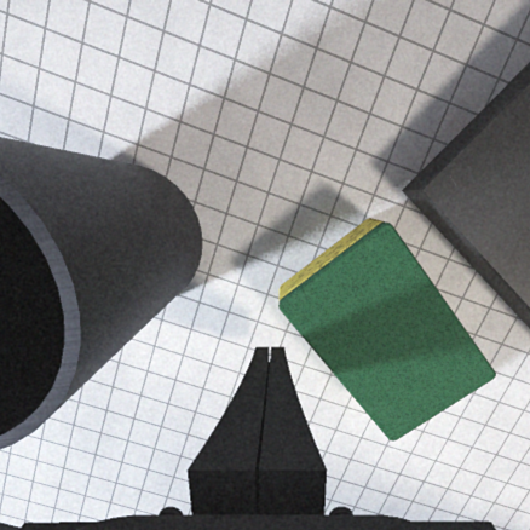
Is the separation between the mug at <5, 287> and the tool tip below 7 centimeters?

No

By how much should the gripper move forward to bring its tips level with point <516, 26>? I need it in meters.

0.028 meters

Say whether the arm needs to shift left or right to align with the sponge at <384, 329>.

Right

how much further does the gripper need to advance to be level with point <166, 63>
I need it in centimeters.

2.8 centimeters

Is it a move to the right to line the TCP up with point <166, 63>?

No

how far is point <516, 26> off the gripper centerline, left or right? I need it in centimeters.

Right by 10.3 centimeters

